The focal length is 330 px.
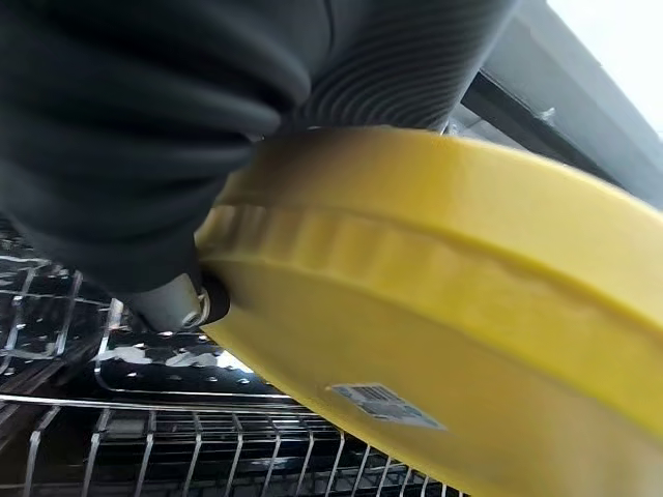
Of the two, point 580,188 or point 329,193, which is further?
point 329,193

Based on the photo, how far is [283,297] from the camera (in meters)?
0.102

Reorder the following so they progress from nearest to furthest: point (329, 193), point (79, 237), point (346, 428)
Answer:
point (79, 237) < point (329, 193) < point (346, 428)

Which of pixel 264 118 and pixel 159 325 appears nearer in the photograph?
pixel 264 118

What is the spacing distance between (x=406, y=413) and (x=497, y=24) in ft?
0.438

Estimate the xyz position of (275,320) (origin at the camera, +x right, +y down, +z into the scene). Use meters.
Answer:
(-0.014, 0.019, 0.116)

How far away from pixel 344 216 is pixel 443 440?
116 millimetres

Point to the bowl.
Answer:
(445, 312)

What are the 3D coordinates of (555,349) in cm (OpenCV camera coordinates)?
(5.1, 1.7, 6.9)

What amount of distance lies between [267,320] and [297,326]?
0.012 meters

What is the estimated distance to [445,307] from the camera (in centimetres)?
7.6

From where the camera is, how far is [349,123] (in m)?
0.090

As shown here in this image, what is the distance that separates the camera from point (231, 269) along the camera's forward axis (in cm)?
9.8

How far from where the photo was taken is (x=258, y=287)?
0.102m

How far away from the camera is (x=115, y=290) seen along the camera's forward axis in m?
0.083

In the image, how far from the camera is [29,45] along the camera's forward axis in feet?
0.134

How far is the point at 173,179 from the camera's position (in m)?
0.060

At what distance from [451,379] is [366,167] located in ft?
0.220
